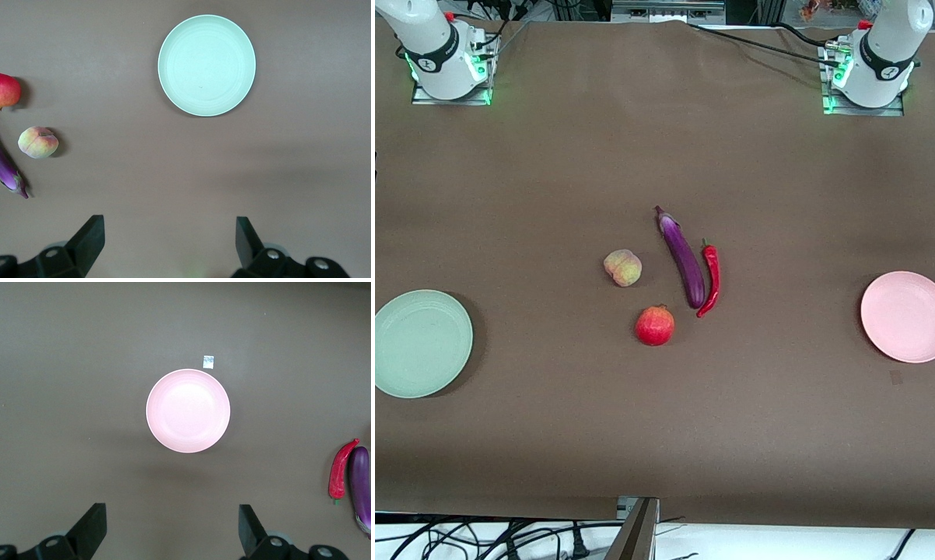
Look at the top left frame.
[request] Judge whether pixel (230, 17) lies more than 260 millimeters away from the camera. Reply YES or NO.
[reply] YES.
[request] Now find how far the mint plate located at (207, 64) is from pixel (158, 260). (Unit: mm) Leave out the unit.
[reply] 550
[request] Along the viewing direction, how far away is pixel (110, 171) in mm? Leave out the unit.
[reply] 590
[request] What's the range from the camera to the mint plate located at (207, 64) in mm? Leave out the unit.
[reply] 536
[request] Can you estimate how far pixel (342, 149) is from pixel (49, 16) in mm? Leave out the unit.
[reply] 790
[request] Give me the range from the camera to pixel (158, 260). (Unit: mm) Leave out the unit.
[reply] 639
